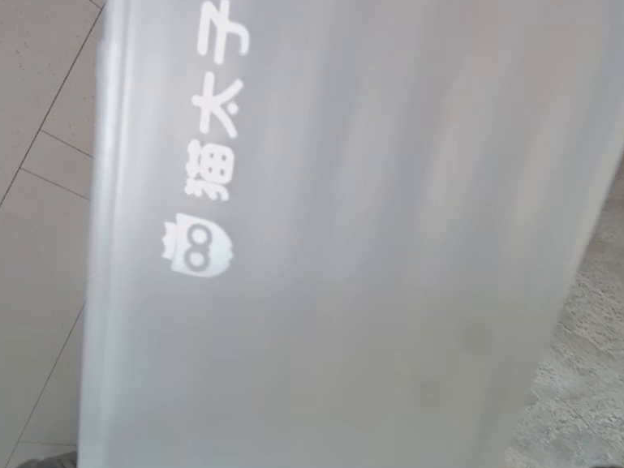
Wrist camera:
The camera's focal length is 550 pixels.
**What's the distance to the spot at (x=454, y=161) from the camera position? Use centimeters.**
7.8

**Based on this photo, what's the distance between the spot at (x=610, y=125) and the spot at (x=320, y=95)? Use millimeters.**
41

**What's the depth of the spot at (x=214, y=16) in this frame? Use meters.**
0.072

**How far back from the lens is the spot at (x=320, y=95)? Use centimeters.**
7.5

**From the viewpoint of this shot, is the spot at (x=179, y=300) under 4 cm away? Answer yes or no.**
no

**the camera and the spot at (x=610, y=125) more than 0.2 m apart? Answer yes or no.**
no

